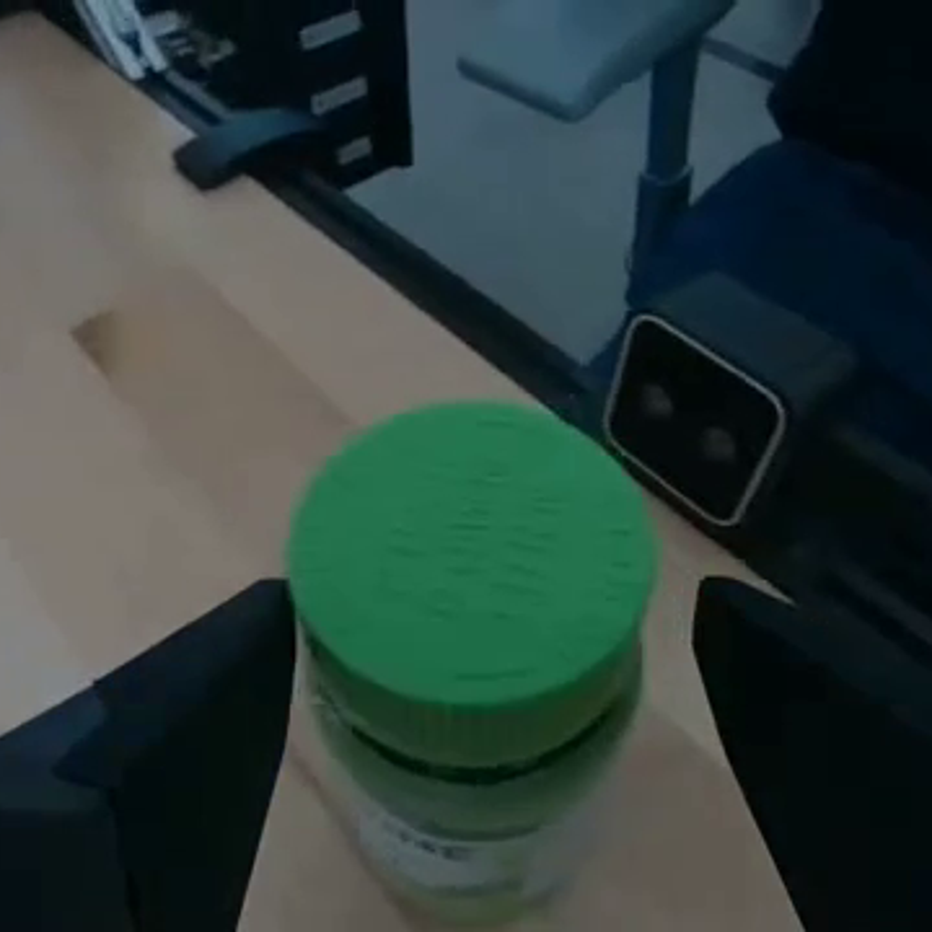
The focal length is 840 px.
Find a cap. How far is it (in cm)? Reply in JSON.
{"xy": [469, 542], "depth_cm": 9.1}
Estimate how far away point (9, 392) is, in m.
0.254
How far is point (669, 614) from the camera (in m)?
0.194
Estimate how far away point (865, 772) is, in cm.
7.2
